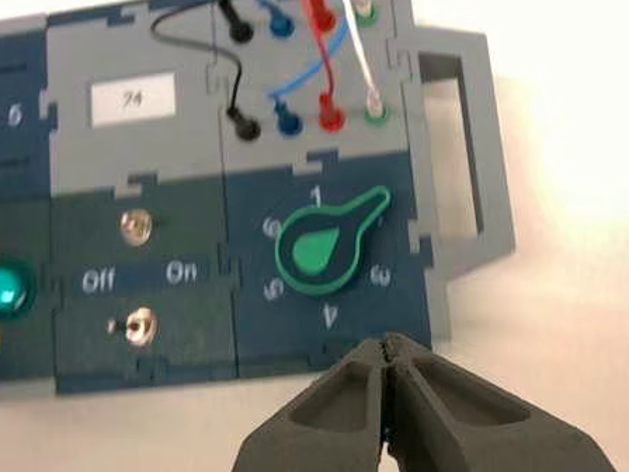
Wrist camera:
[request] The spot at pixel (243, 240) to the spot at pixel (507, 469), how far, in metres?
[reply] ~0.253 m
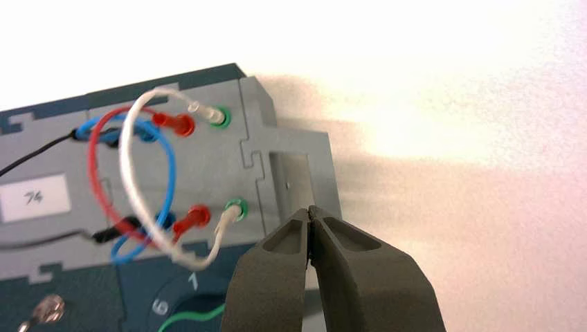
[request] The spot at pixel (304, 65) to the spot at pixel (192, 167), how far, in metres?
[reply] ~0.140 m
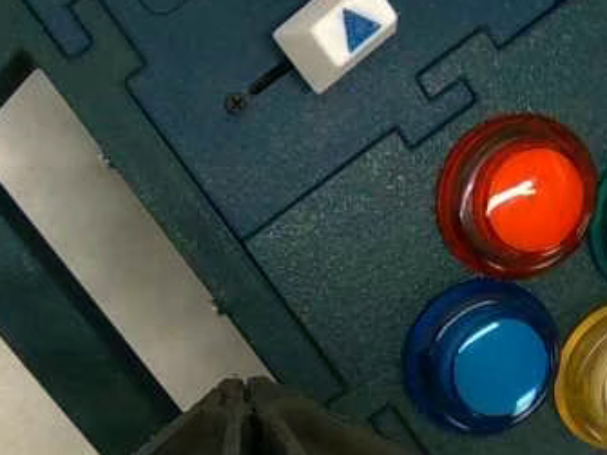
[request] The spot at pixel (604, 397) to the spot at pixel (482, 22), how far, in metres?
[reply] ~0.080 m
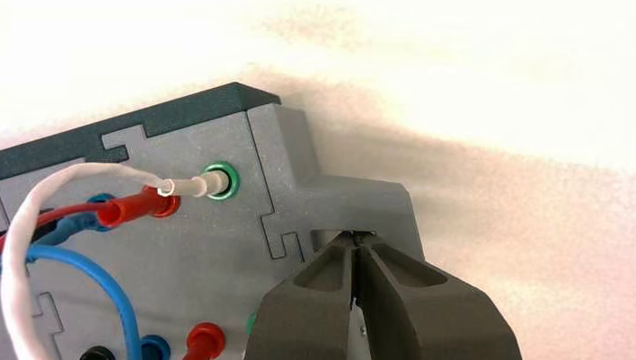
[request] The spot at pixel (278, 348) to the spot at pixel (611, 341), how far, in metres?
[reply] ~0.237 m
